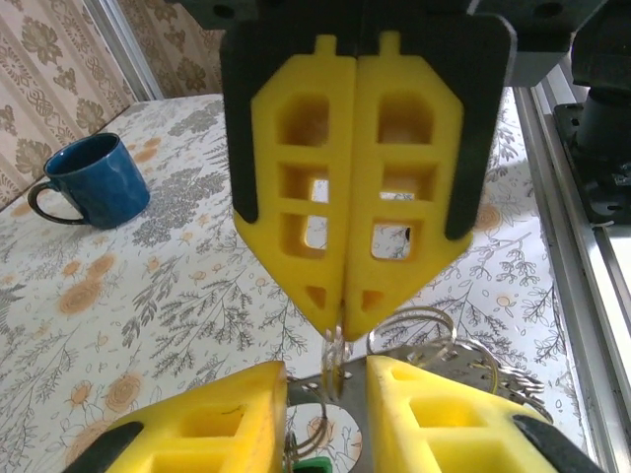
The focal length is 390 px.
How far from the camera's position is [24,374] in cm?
32.9

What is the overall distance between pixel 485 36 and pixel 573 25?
46 mm

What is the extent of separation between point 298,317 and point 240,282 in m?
0.075

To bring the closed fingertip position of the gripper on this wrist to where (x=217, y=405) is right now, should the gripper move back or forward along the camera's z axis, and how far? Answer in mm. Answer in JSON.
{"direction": "back", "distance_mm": 22}

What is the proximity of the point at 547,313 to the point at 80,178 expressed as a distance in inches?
17.95

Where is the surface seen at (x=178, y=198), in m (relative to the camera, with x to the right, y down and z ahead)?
(-0.177, -0.049, 0.485)

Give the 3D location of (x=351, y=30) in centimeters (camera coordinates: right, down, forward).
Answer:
(0.6, -3.7, 6.8)

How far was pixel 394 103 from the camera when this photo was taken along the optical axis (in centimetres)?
7.1

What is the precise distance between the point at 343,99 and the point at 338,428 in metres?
0.229

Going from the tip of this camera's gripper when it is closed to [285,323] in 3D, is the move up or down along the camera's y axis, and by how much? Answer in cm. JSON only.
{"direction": "down", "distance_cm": 3.6}

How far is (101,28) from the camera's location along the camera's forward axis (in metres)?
0.723

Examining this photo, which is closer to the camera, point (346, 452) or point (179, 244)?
point (346, 452)

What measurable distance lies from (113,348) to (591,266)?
396 mm

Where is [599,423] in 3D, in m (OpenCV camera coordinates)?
(0.161, 0.107, 0.218)

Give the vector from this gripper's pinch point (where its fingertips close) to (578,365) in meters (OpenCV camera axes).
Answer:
(0.164, 0.047, 0.149)

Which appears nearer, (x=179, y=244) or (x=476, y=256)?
(x=476, y=256)

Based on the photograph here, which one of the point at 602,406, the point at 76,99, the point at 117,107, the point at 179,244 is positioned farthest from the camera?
the point at 117,107

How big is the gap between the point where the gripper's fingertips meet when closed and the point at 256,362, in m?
0.214

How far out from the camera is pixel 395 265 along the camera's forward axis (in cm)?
8.0

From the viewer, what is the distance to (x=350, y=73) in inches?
2.70

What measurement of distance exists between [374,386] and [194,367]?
0.256m

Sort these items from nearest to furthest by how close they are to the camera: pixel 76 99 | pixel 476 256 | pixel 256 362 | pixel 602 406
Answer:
pixel 602 406 < pixel 256 362 < pixel 476 256 < pixel 76 99

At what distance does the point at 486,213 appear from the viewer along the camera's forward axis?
0.356m

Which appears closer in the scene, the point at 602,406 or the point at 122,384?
the point at 602,406

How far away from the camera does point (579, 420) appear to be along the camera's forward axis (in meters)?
0.220

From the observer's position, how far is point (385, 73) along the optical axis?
0.222 ft

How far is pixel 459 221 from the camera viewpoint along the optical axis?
7.4 centimetres
